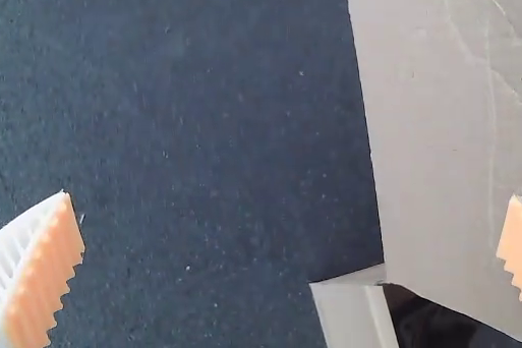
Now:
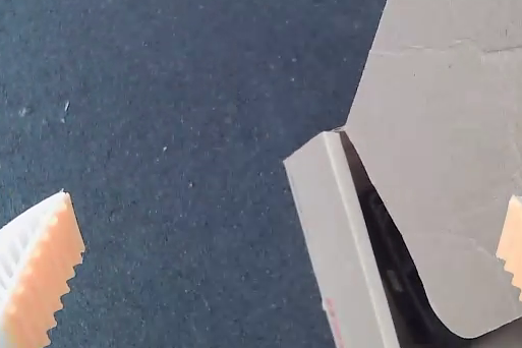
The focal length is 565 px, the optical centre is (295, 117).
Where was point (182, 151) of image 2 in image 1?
[207, 271]
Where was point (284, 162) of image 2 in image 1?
[311, 285]
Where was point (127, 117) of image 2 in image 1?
[148, 234]
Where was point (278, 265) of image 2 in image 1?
out of view
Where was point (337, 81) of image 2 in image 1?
[368, 198]
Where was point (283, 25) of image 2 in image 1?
[313, 138]
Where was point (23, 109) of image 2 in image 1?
hidden
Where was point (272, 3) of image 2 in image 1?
[301, 113]
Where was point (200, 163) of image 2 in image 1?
[226, 284]
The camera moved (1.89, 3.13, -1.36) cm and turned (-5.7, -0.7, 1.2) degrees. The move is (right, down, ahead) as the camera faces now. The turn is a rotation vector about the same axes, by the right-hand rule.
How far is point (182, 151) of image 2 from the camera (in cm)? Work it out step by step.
In image 1: (207, 271)
Lens distortion: too large to triangulate
Estimated depth ≈ 27.7 cm
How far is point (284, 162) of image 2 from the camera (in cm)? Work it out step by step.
In image 1: (311, 285)
Lens distortion: too large to triangulate
Estimated depth ≈ 28.1 cm
